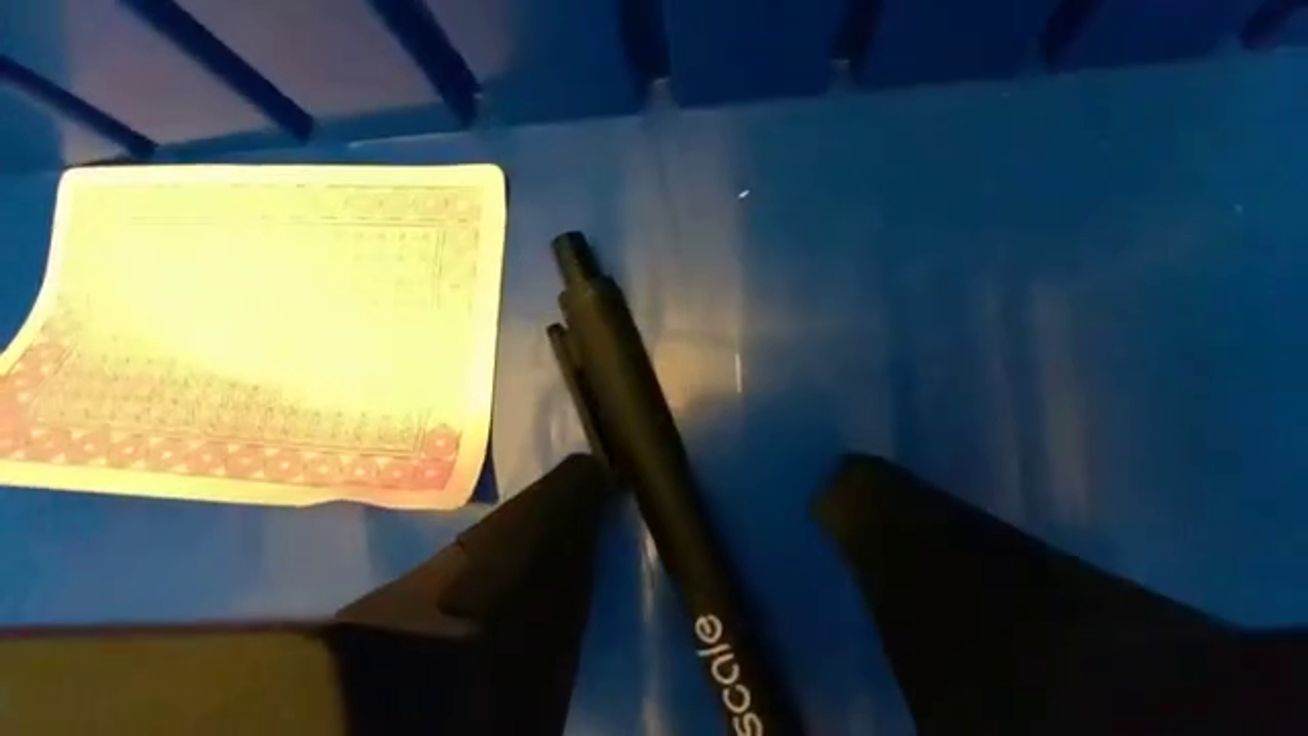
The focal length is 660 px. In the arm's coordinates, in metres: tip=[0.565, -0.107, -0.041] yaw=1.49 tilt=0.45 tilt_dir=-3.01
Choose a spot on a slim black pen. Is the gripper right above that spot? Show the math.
Slim black pen: at (650, 461)
Where the gripper would land: (729, 480)
Offset right in the picture ≈ -0.012 m
Offset up in the picture ≈ 0.004 m
Picture right, in the arm's axes = (cos(yaw), sin(yaw)) = (cos(1.49), sin(1.49)) = (0.081, 0.997)
Picture up, in the arm's axes = (-sin(yaw), cos(yaw)) = (-0.997, 0.081)
Move = offset right × picture right + offset up × picture up = -0.012 × (0.081, 0.997) + 0.004 × (-0.997, 0.081) = (-0.005, -0.012) m
New position = tip + move = (0.565, -0.107) + (-0.005, -0.012) = (0.560, -0.119) m
Distance to move = √((-0.005)² + (-0.012)²) = 0.013 m
Lined up (within 0.02 m)? 0.013 < 0.02, so yes
